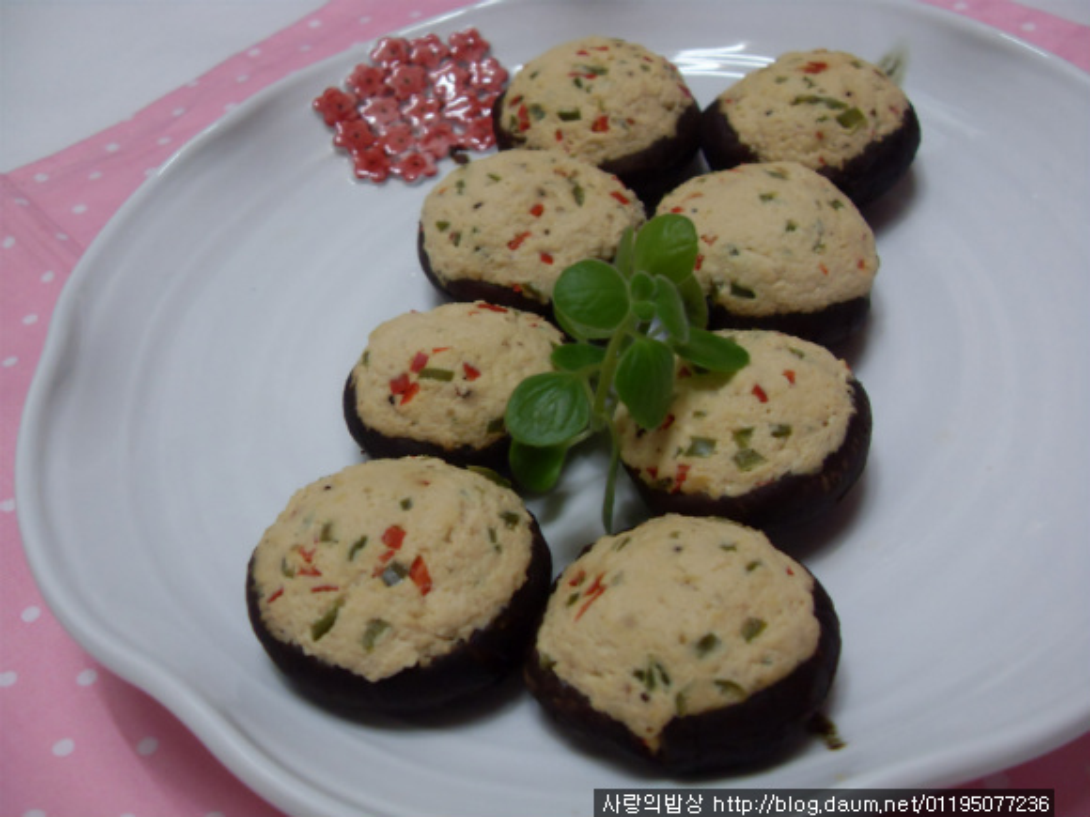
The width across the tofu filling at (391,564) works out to 4.6 centimeters.
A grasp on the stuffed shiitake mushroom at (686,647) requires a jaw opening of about 4.7 centimeters.
